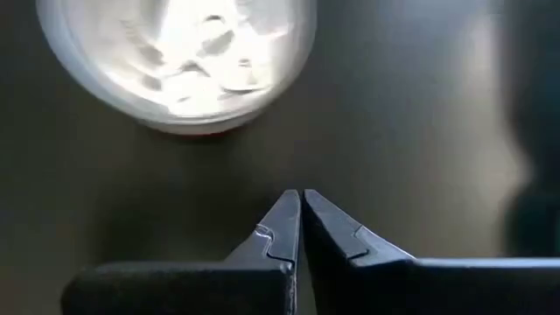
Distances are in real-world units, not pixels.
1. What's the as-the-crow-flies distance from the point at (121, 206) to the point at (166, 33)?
73 millimetres.
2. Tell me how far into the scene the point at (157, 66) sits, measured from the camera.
87 millimetres.
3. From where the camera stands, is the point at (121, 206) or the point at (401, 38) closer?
The point at (121, 206).
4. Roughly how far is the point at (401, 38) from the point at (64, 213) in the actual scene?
181 millimetres.
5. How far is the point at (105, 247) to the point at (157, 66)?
78 millimetres.
